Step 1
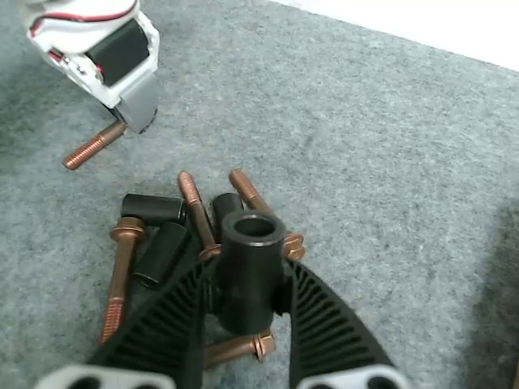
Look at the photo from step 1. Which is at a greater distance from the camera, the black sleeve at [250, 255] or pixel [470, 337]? Pixel [470, 337].
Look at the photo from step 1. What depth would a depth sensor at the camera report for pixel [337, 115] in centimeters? 29 cm.
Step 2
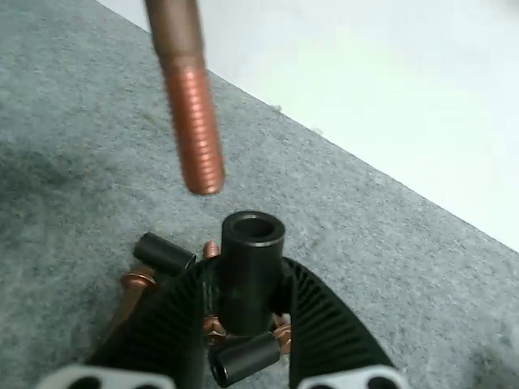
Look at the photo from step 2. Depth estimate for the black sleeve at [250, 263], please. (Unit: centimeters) 11 cm.
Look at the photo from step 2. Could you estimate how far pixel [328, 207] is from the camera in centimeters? 34 cm.
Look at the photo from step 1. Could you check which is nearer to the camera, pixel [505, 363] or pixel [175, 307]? Pixel [175, 307].
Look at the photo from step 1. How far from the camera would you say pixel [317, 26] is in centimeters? 37 cm.
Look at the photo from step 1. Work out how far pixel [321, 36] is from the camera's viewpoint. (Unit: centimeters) 36 cm.
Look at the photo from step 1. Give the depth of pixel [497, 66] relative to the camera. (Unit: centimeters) 35 cm.
